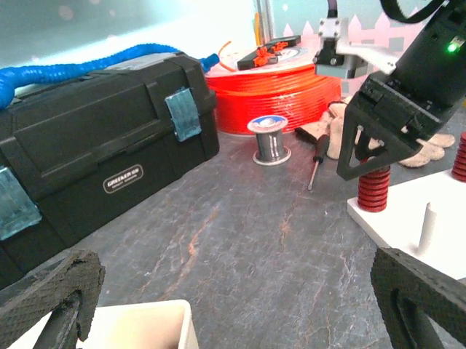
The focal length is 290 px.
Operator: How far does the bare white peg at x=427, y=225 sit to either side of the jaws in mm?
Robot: 157 to the right
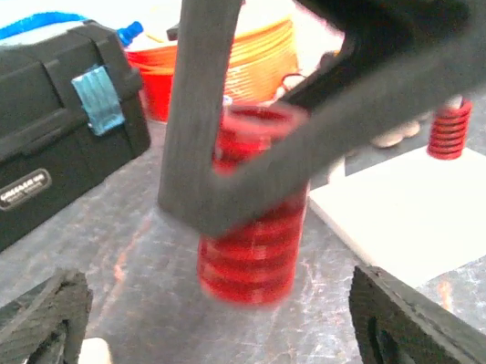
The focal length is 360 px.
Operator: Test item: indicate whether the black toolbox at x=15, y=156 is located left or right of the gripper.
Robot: left
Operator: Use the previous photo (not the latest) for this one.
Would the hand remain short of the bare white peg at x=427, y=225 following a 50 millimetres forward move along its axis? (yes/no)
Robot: Yes.
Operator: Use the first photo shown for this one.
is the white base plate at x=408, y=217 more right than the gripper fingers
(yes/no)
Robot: Yes.
